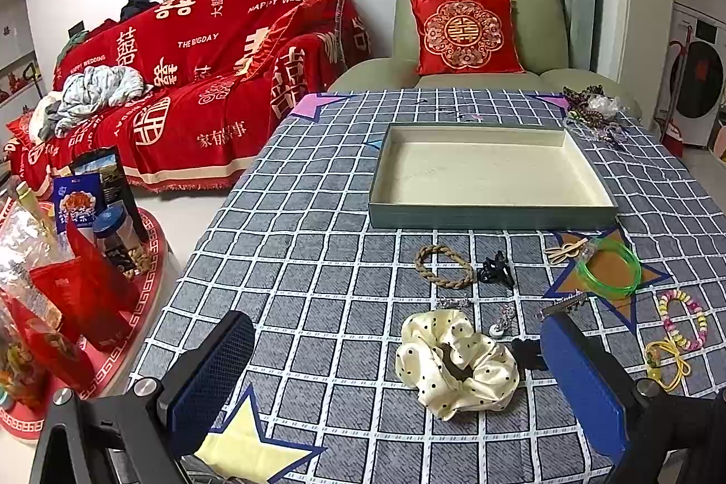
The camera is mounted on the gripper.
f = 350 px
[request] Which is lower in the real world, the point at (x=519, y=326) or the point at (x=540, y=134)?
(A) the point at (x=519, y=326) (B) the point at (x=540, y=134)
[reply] A
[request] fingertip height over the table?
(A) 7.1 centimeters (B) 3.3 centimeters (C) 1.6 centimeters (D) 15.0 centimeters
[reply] D
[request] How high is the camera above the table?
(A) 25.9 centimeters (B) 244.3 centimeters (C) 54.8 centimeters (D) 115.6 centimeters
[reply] A
